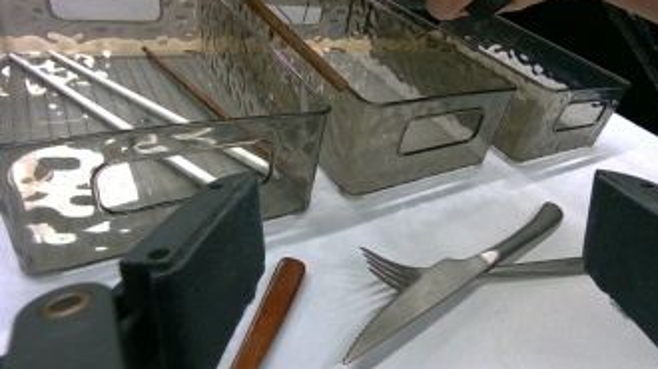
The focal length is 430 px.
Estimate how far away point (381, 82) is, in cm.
48.8
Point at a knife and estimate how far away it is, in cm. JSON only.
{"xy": [451, 274], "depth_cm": 25.6}
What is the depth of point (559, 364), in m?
0.23
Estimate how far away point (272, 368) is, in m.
0.20
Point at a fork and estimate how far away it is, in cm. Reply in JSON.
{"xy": [397, 274], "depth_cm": 25.5}
